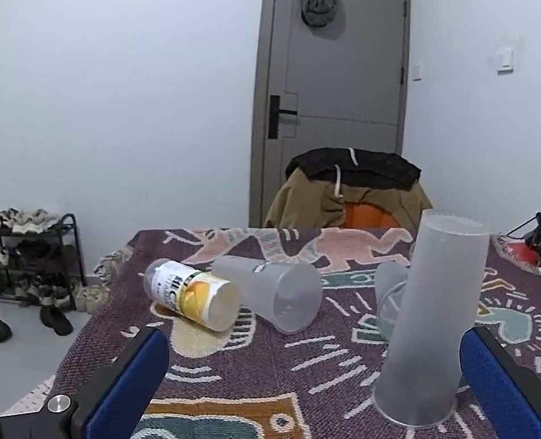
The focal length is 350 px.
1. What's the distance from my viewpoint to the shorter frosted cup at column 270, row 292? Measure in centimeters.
38.5 centimeters.
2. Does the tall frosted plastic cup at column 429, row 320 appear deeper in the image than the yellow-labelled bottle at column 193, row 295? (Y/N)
N.
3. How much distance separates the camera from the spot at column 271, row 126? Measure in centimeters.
182.0 centimeters.
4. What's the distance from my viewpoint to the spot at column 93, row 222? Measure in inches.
71.4 inches.
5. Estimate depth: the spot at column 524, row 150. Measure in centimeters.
99.8 centimeters.
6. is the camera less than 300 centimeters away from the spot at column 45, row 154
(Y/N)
Y.
